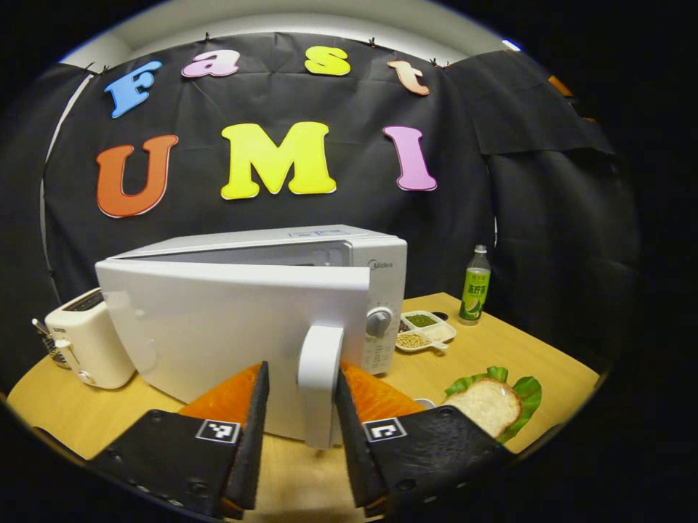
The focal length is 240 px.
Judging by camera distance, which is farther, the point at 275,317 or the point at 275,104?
the point at 275,104

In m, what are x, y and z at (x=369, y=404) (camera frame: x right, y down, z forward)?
(0.014, 0.076, 0.091)

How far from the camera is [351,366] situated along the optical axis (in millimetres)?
133

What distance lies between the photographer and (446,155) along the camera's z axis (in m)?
0.803

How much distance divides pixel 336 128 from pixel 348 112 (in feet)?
0.360

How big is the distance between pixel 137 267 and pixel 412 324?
0.520m

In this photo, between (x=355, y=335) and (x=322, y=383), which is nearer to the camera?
(x=322, y=383)

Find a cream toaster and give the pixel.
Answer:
(86, 342)

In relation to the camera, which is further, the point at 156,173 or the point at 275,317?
the point at 156,173

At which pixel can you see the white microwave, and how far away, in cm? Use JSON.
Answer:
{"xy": [375, 264], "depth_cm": 27.4}

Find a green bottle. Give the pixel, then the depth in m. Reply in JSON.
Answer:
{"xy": [474, 287], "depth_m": 0.487}

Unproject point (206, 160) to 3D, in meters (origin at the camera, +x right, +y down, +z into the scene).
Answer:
(-0.418, -0.362, 0.548)

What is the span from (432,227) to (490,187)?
1.499 ft

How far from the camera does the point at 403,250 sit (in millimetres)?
283

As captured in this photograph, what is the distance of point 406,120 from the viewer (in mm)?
737

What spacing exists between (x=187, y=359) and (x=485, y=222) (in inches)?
43.89

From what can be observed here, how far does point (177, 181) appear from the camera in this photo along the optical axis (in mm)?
517

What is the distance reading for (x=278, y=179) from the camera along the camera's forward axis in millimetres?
653

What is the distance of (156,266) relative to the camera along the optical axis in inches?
5.76

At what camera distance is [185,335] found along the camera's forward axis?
15.2cm
